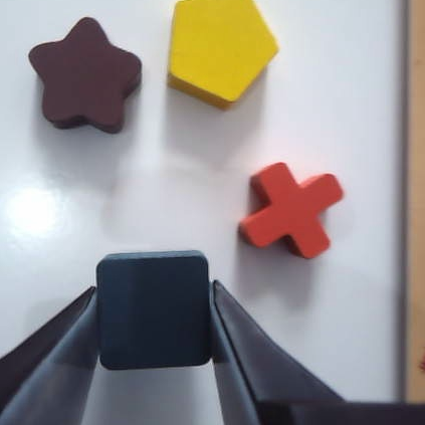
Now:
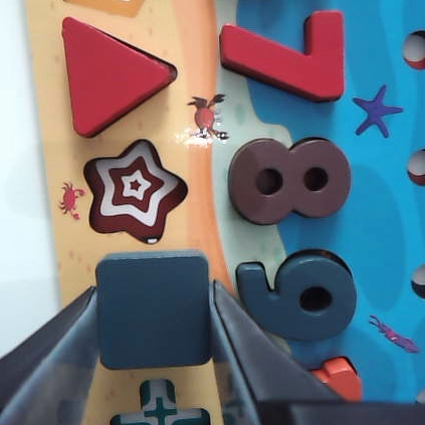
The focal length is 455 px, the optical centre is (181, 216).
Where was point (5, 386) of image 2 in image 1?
on the gripper
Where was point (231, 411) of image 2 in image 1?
on the gripper
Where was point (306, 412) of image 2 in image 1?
on the gripper
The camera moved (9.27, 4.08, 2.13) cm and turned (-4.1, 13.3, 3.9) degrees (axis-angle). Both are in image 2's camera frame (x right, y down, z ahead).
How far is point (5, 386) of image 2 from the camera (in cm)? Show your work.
Match in image 1: it moves with the camera, so can't triangulate
Estimated depth ~ 6.8 cm
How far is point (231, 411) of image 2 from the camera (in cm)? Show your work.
Match in image 1: it moves with the camera, so can't triangulate
Estimated depth ~ 8.3 cm
